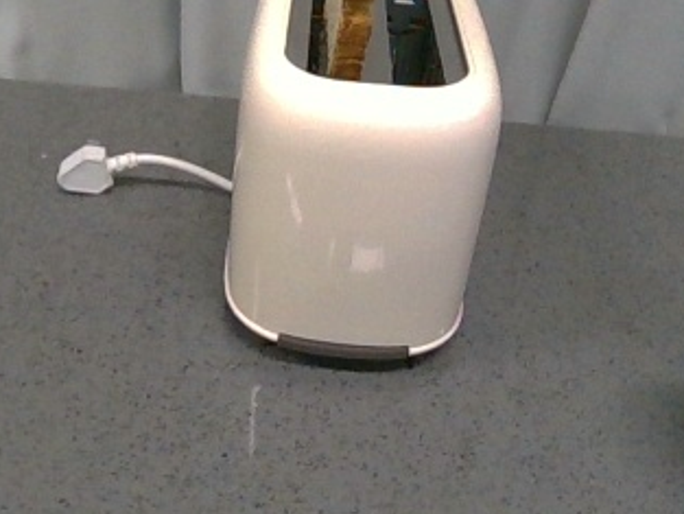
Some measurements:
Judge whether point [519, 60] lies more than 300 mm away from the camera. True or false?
True

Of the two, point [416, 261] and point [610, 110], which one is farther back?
Point [610, 110]

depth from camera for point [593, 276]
Approx. 583 mm

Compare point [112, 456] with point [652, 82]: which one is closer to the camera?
Point [112, 456]

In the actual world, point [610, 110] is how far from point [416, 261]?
Approx. 351 mm

